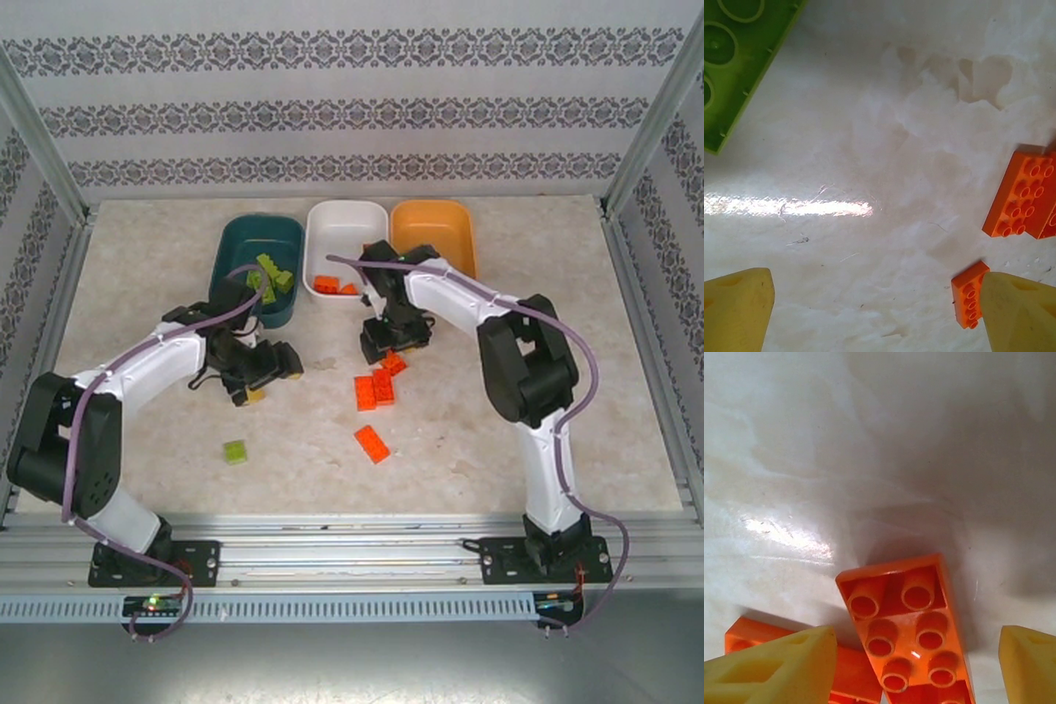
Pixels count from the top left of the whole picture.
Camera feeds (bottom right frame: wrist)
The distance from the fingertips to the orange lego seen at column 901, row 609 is 1.4 cm.
